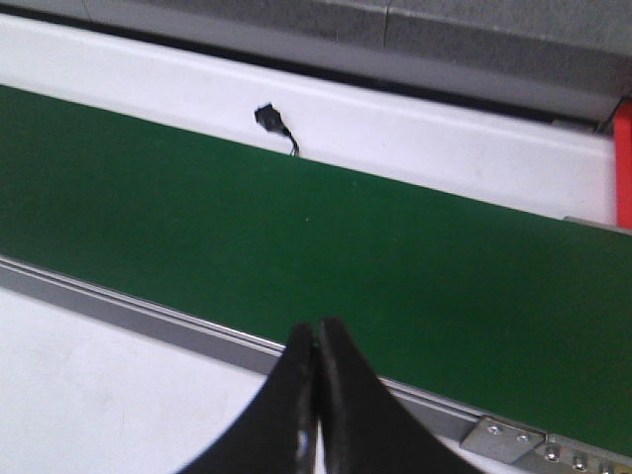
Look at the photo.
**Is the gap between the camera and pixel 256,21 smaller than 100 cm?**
yes

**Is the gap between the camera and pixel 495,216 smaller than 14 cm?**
no

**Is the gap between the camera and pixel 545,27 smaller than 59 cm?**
yes

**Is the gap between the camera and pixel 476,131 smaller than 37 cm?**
no

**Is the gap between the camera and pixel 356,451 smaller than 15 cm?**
yes

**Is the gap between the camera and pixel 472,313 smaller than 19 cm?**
no

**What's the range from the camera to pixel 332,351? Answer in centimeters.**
9.5 cm

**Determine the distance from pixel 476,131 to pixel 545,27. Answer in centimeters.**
10.5 cm

